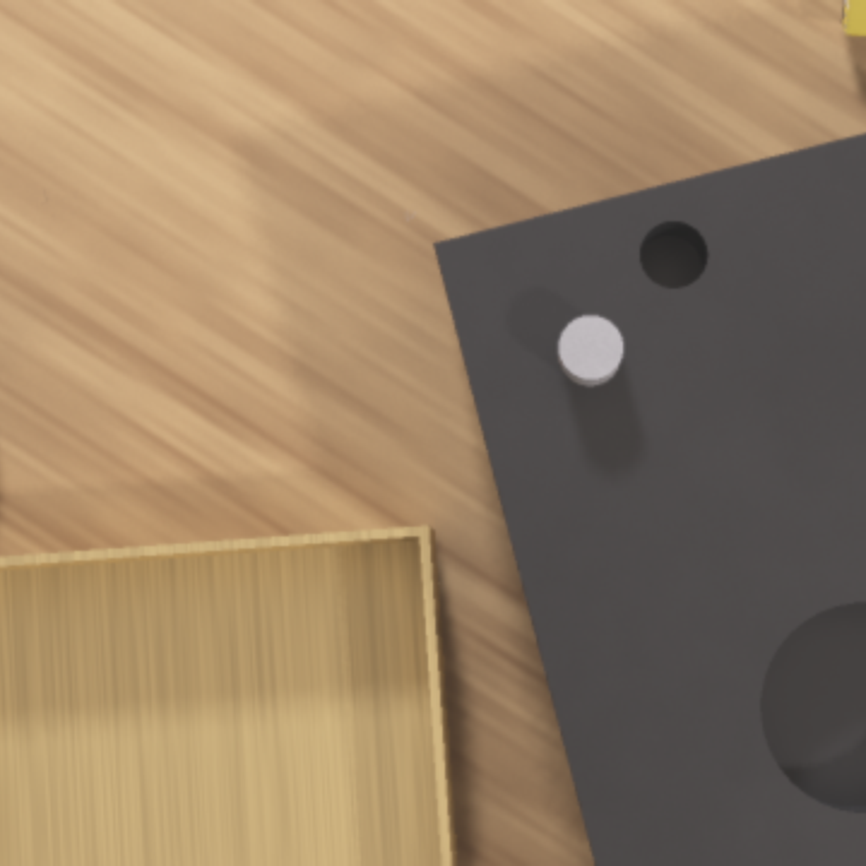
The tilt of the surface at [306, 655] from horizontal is 0°.
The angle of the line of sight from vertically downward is 6°.
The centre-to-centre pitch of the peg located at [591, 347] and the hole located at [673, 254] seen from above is 3 centimetres.
